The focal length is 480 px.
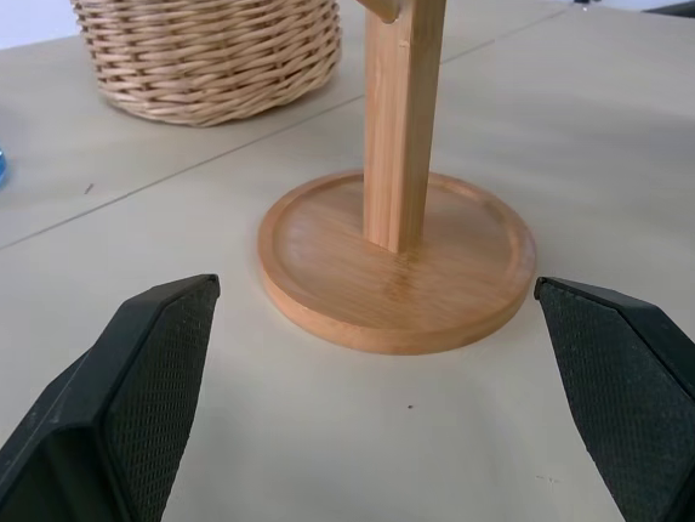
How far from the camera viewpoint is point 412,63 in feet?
0.538

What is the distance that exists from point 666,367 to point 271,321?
155 mm

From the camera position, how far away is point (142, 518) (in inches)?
2.61

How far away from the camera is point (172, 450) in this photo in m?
0.076

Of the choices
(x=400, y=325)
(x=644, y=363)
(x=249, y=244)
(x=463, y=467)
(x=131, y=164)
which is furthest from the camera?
(x=131, y=164)

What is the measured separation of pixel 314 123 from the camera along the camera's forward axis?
345 millimetres

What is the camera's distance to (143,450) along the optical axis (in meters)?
0.066

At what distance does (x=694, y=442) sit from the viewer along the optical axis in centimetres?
6.1

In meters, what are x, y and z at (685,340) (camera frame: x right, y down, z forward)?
(0.049, 0.012, 0.070)

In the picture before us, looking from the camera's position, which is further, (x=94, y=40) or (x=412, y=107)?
(x=94, y=40)

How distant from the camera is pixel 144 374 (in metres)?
0.067

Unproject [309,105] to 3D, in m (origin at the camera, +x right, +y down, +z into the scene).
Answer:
(-0.029, -0.122, 0.371)

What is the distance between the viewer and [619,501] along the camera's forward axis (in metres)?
0.074

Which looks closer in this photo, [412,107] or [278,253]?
[412,107]

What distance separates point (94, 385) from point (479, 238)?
0.627 ft

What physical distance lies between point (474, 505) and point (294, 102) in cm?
31.9

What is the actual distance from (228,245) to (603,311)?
190mm

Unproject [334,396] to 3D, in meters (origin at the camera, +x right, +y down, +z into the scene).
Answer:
(-0.005, 0.048, 0.171)

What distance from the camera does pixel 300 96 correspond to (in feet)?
1.257

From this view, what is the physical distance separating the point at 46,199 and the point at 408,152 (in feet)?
0.717

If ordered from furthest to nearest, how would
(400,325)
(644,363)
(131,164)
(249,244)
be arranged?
(131,164), (249,244), (400,325), (644,363)

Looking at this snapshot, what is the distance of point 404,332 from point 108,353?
0.424 ft
